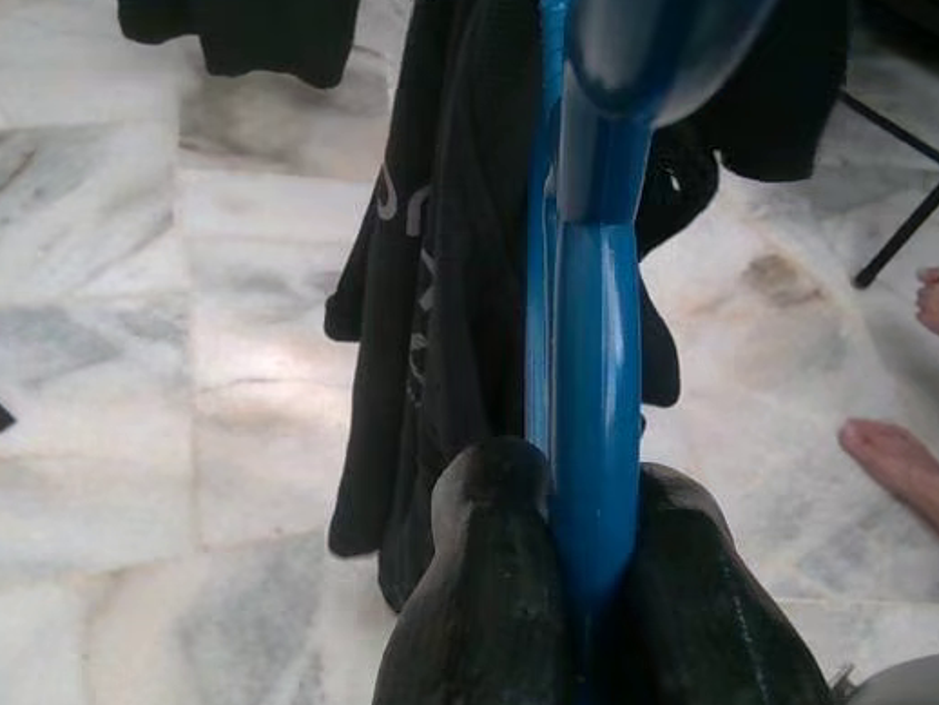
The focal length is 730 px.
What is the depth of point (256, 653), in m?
0.769
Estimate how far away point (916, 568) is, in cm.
90.1
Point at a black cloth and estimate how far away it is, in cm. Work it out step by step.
Pixel: (214, 4)
Edge pixels: (124, 30), (352, 30)
Apparent size = 352 - 124 = 228 px
True size ≈ 32.4 cm
Depth = focal length · true size / apparent size = 730 · 32.4 / 228 = 103.7 cm
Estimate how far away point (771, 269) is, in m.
1.094
